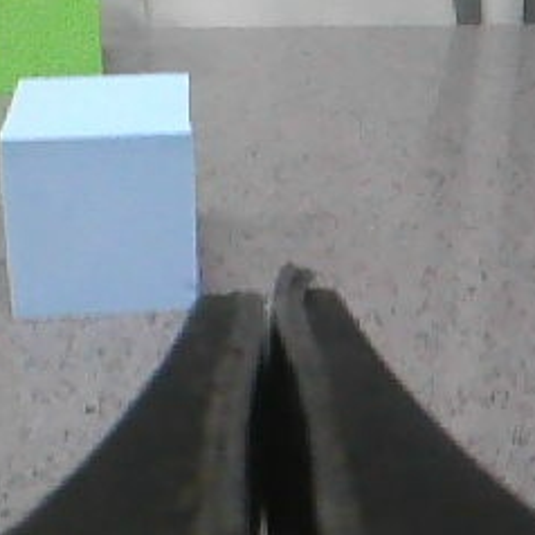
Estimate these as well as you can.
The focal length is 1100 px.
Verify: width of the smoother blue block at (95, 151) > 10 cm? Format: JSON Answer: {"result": false}
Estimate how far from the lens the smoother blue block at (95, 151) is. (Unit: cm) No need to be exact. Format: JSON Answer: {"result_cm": 34}
